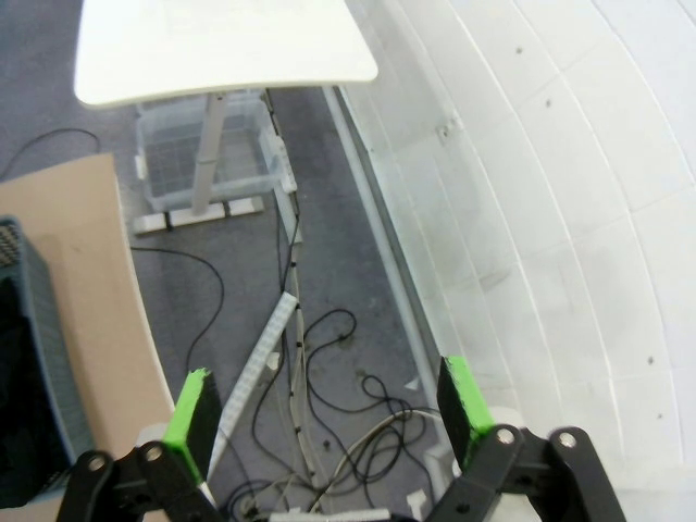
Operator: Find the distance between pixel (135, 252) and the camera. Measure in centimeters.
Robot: 127.7
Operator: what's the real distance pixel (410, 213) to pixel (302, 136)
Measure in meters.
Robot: 0.594
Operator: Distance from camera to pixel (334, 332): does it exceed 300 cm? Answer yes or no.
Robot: No
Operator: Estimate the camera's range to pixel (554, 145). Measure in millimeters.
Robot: 914
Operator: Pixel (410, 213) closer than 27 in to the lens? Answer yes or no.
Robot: No
